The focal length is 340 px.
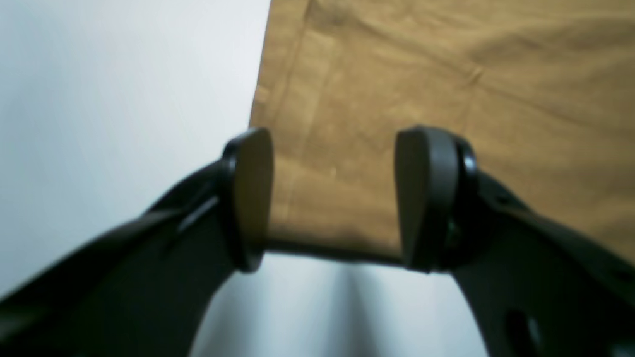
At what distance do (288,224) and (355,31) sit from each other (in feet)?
0.39

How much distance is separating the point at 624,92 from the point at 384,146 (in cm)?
15.1

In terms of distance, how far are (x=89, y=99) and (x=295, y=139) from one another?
0.11 metres

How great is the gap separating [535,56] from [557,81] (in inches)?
0.76

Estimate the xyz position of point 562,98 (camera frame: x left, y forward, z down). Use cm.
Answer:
(-14.2, 18.7, -4.6)

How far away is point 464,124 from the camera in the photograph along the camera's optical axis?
0.601ft

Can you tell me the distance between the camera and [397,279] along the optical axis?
0.16 m

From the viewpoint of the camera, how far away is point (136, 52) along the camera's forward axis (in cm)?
20.1

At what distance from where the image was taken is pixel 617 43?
0.643 feet

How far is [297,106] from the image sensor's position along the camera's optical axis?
187 millimetres

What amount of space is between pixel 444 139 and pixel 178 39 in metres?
0.18

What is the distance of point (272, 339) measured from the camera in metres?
0.16

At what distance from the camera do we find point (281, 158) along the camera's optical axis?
0.18 m

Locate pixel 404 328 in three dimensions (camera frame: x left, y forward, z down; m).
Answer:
(-0.040, 0.157, 0.069)

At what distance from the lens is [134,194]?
0.587ft

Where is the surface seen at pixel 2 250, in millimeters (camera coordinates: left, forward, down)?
(151, 174, 34)

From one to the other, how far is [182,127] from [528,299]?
0.17 metres

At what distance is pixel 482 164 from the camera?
0.583ft
